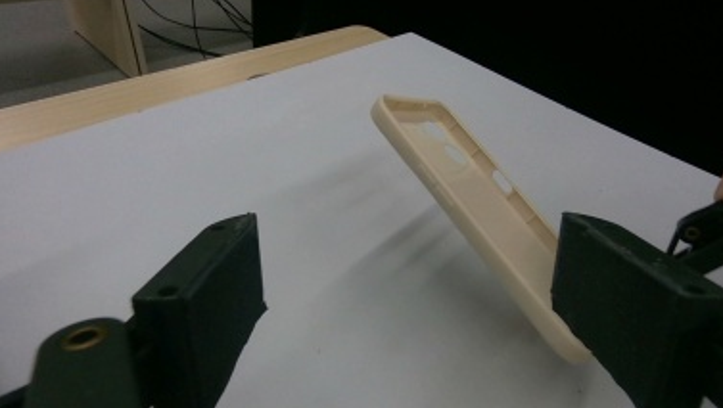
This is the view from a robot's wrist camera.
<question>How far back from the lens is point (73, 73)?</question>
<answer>162.8 centimeters.</answer>
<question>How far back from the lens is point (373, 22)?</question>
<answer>131.0 centimeters.</answer>
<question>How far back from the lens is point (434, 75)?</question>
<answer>51.1 centimeters.</answer>
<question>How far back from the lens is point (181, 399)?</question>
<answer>7.2 centimeters.</answer>
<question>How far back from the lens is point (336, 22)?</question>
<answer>139.3 centimeters.</answer>
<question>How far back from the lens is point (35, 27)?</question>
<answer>184.5 centimeters.</answer>
